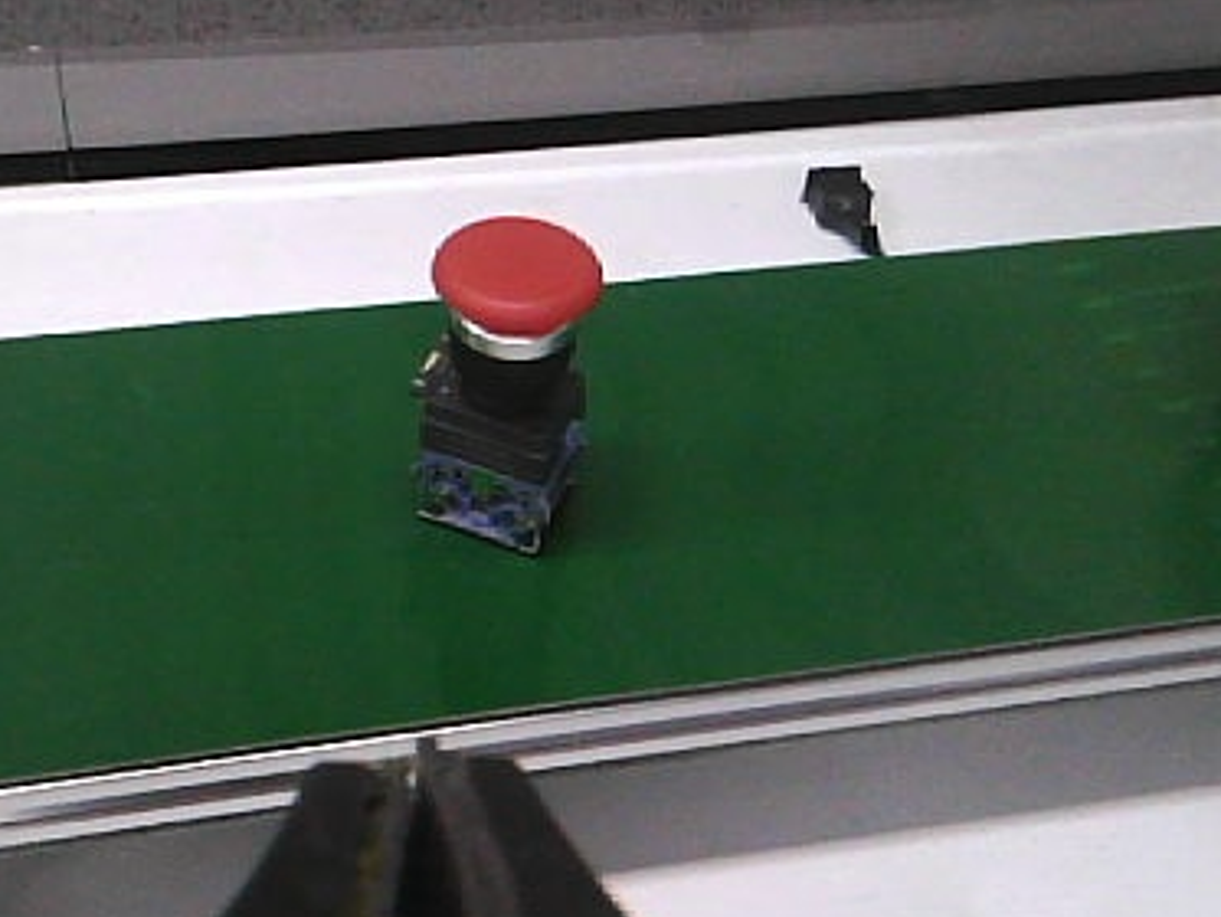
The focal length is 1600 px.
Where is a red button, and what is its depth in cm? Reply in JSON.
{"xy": [515, 276], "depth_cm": 33.5}
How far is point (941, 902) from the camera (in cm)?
40.6
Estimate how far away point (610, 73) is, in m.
0.64
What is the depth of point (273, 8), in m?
0.57
